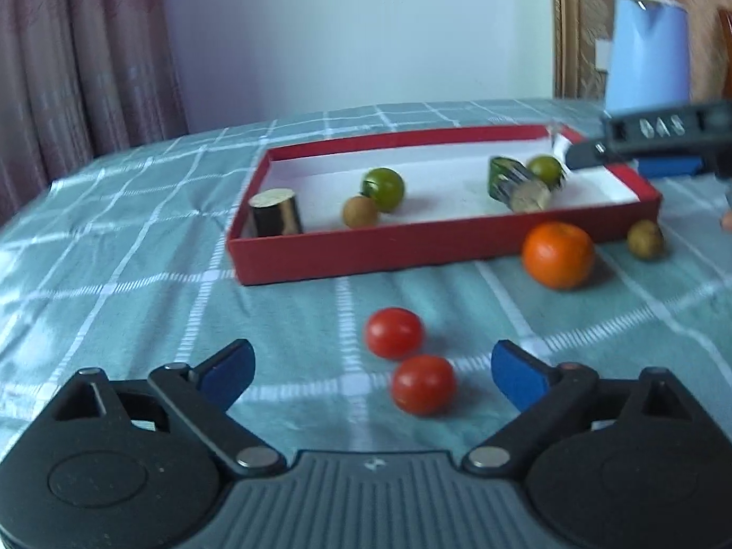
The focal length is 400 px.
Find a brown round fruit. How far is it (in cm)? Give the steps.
Location: (360, 212)
Endpoints: (342, 213), (377, 209)
Apparent size = √((377 - 342)² + (213 - 209)²) = 35 px
Physical size ≈ 2.5 cm
Depth = focal length · physical size / apparent size = 400 · 2.5 / 35 = 28.6 cm
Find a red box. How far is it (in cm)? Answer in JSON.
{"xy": [475, 234], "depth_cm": 24.0}
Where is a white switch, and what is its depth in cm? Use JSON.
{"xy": [601, 45], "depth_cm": 88.0}
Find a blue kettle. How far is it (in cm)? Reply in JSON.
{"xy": [649, 62], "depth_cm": 42.6}
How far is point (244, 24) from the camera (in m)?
1.08
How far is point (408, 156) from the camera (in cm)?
40.1
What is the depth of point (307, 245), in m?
0.23
